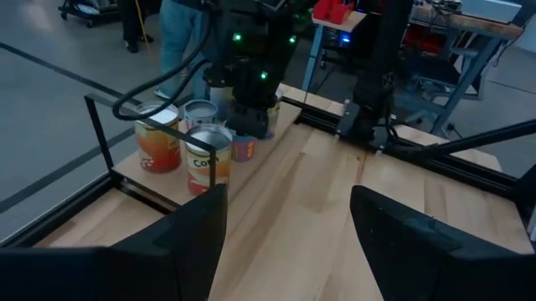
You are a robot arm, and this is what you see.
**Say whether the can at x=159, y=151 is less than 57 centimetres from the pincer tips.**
Yes.

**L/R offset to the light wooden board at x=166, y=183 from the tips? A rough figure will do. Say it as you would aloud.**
Eighteen centimetres to the left.

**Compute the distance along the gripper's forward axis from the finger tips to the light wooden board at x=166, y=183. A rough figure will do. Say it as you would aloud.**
Thirty centimetres.

